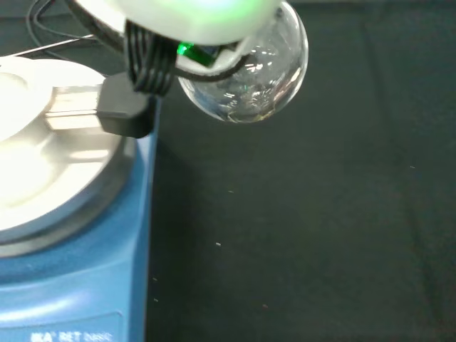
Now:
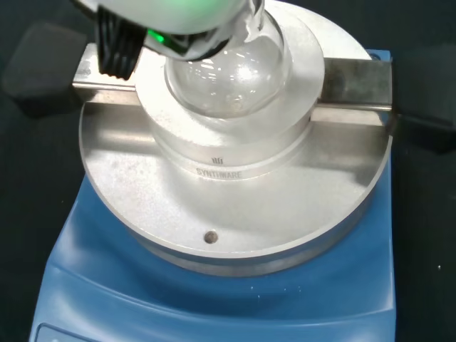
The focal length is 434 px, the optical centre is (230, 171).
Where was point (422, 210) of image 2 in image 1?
[201, 202]
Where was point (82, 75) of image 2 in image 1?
out of view
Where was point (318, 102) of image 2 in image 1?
[49, 114]
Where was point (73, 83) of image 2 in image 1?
out of view
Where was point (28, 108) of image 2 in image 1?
out of view
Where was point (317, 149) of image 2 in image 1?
[64, 151]
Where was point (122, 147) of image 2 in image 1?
out of view
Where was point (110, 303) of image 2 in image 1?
out of view
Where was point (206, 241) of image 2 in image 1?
out of view
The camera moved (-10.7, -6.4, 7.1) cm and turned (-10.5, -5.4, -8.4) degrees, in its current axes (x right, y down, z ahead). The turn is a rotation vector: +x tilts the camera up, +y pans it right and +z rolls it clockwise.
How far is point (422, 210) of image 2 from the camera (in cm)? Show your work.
Match in image 1: (201, 202)
Lens distortion: small
With the camera's turn undone = (201, 202) rotated by (10.5, 5.4, 8.4) degrees = (244, 121)
Parallax in x = 244 - 422 = -178 px
Pixels from centre = 244 - 230 = 14 px
Depth = (focal length * move right - pixels from centre * move ahead) / parallax = (434 * (-10.7) - 14 * 7.1) / (-178) = (-4643.8 - 99.4) / (-178) = -4743.2 / (-178) = 26.6 cm
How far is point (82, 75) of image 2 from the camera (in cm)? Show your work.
Match in image 1: out of view, so can't triangulate
Depth ≈ 19.6 cm
